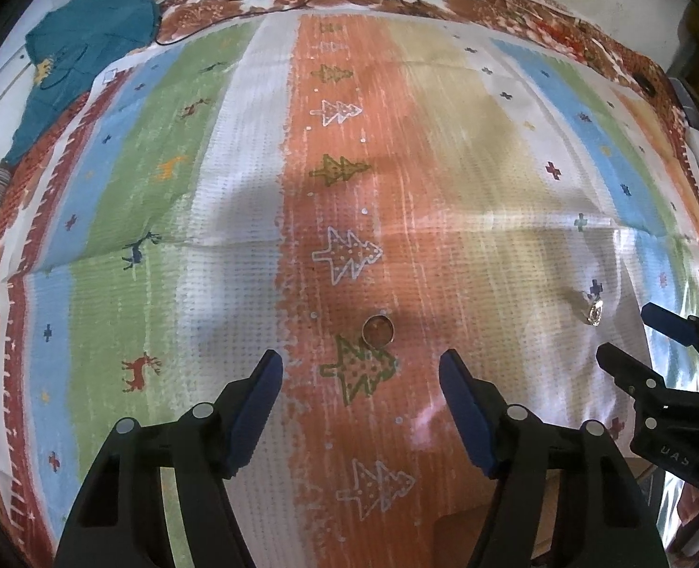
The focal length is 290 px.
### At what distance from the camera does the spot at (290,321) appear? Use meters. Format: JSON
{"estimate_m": 0.157}

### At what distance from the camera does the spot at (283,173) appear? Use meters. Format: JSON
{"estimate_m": 0.189}

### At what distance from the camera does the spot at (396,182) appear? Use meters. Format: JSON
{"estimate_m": 0.188}

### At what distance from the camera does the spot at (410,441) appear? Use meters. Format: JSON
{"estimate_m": 0.136}

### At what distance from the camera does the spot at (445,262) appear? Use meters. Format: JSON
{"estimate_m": 0.172}

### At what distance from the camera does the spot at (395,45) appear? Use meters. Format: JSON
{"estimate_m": 0.262}

